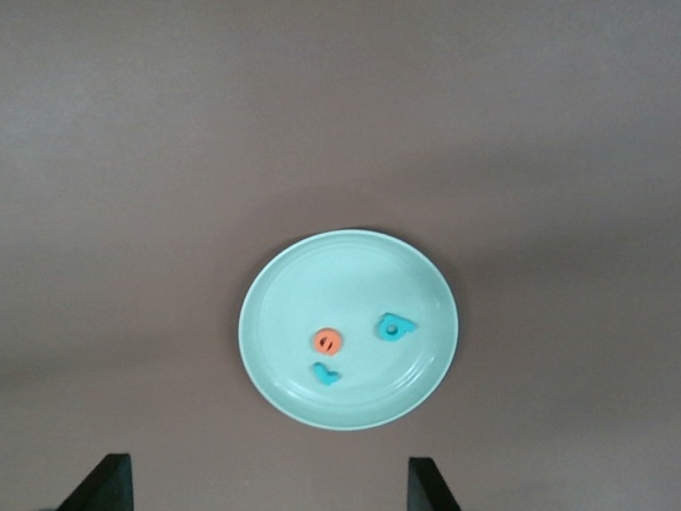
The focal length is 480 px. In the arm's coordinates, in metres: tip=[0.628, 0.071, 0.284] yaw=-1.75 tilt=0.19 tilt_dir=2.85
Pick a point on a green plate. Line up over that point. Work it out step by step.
Green plate: at (277, 312)
Where the gripper would land: (296, 268)
Gap right in the image ≈ -0.019 m
Gap up in the image ≈ -0.043 m
Image right, in the arm's axes = (cos(yaw), sin(yaw)) = (cos(-1.75), sin(-1.75)) = (-0.178, -0.984)
Image up, in the arm's axes = (-sin(yaw), cos(yaw)) = (0.984, -0.178)
Move = gap right × image right + gap up × image up = -0.019 × (-0.178, -0.984) + (-0.043) × (0.984, -0.178) = (-0.039, 0.026) m
New position = tip + move = (0.628, 0.071) + (-0.039, 0.026) = (0.589, 0.097) m
Distance to move = √((-0.039)² + 0.026²) = 0.047 m
Lined up before the move (within 0.02 m)? 0.047 ≥ 0.02, so no
